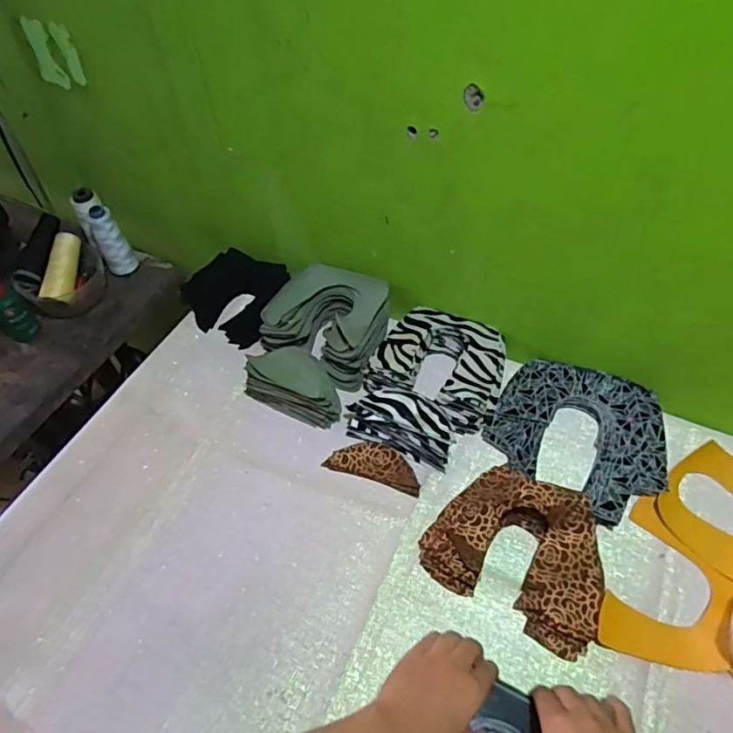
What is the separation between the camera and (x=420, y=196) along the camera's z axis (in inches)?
24.05

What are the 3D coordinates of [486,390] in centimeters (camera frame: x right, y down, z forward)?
(14.5, 2.9, 65.2)

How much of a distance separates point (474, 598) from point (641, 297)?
36.6 centimetres

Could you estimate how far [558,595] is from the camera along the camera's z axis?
20.66 inches

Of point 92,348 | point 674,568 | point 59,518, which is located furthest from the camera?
point 92,348

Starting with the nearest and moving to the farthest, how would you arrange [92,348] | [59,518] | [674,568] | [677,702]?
[677,702] < [674,568] < [59,518] < [92,348]

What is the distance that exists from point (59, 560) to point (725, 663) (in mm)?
685

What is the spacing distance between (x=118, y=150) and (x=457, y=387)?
0.66 meters

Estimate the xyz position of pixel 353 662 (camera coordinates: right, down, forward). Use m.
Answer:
(-0.012, 0.288, 0.524)

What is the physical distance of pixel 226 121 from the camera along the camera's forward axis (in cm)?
68.6

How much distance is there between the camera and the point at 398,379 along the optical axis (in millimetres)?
675

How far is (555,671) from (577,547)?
117 millimetres

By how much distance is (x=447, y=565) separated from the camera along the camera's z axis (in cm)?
54.7

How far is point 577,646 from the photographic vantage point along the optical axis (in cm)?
51.4

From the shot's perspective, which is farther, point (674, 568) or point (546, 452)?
point (546, 452)

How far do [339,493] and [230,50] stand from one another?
516 millimetres

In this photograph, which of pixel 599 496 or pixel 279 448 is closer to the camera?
pixel 599 496

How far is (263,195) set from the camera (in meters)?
0.74

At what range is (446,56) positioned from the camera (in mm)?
493

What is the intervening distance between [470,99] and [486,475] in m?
0.38

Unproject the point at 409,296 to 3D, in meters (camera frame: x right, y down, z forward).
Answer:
(0.059, -0.095, 0.730)

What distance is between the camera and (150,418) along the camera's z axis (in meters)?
0.69
